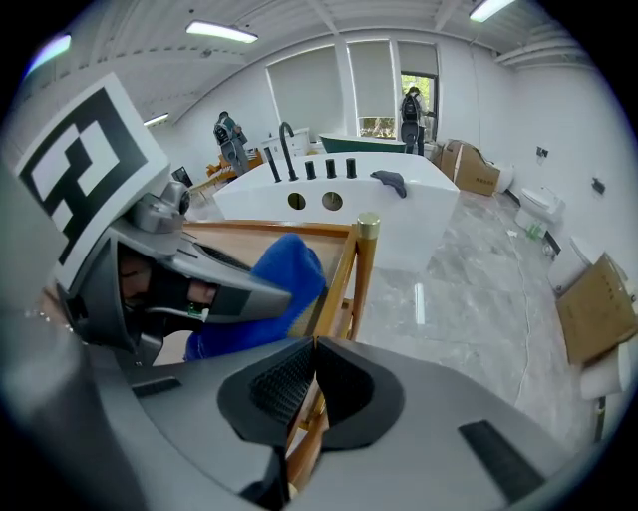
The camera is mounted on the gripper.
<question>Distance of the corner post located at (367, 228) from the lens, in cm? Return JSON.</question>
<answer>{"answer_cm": 15.3}</answer>
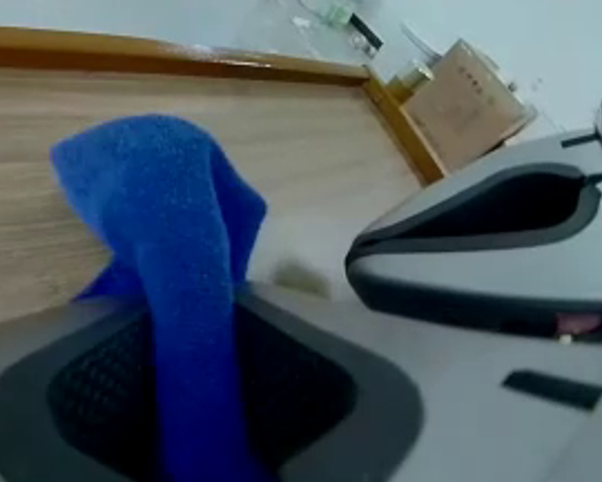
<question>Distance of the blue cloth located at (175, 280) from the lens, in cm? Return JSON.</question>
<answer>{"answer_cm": 8.8}</answer>
